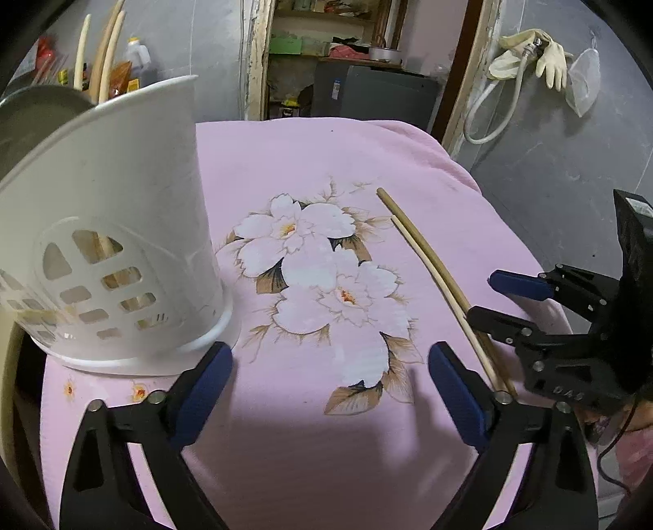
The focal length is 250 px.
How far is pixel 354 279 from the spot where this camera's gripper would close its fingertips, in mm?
55

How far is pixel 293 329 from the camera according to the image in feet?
0.458

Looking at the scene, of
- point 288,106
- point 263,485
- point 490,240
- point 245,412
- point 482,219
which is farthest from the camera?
point 288,106

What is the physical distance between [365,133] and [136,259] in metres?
0.380

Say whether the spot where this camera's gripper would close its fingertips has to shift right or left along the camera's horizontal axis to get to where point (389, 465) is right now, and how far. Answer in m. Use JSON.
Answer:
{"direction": "right", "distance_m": 0.031}

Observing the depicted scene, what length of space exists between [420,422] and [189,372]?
11.8 cm

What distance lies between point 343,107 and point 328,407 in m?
1.127

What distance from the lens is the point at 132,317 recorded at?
7.5 cm

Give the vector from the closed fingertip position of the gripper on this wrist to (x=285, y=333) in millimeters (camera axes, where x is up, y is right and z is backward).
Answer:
(2, -24, -8)

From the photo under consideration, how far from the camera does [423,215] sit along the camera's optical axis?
0.242 metres

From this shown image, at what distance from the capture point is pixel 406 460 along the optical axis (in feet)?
0.323

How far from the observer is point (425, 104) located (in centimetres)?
96.4

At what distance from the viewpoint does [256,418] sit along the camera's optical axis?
10.5 cm

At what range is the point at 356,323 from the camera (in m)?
0.148

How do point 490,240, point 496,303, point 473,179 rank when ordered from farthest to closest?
point 473,179
point 490,240
point 496,303

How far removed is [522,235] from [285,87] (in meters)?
1.795

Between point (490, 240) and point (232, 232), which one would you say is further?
point (490, 240)

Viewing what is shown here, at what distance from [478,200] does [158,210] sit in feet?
1.141

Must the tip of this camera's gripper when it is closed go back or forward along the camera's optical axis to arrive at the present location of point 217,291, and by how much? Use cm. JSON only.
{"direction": "back", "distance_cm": 1.9}

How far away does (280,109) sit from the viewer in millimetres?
1467

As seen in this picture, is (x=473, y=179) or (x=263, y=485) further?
(x=473, y=179)

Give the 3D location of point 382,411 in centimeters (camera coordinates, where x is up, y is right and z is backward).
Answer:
(-7.2, 2.9, -11.6)

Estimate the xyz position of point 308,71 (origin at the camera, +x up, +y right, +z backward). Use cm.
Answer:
(153.2, -14.5, -141.5)

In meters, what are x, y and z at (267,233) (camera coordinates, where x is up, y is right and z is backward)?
(0.032, -0.047, -0.189)

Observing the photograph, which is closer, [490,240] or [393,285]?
[393,285]

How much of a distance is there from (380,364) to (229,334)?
8.4cm

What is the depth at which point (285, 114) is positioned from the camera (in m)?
1.427
